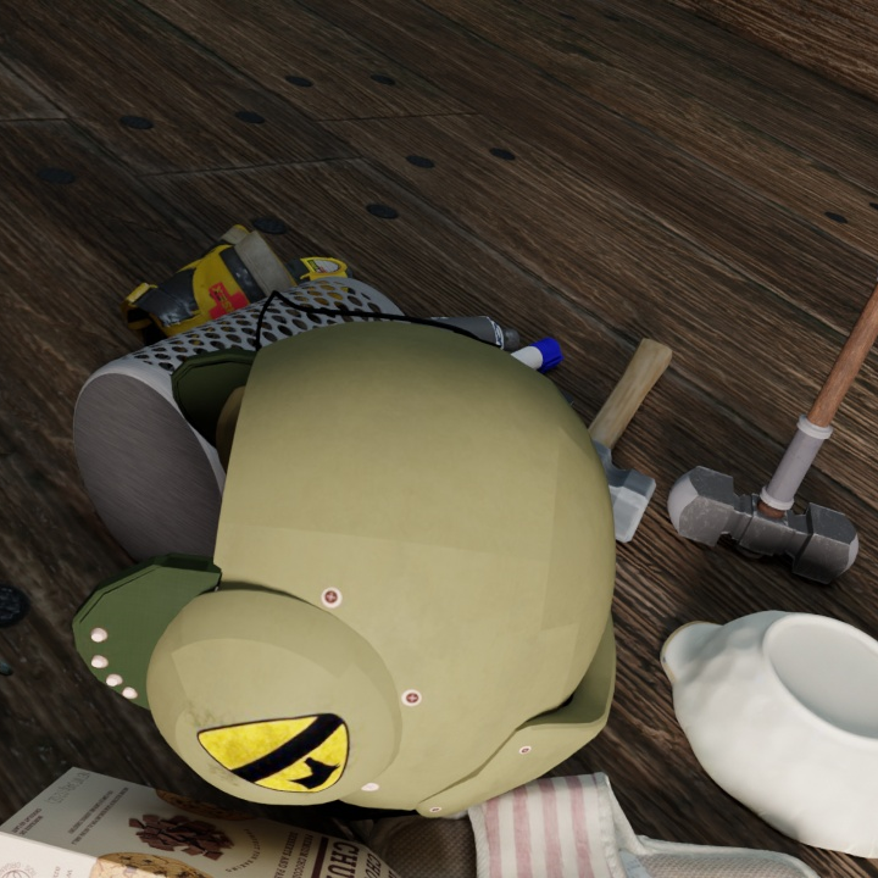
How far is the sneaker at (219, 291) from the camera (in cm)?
89.9
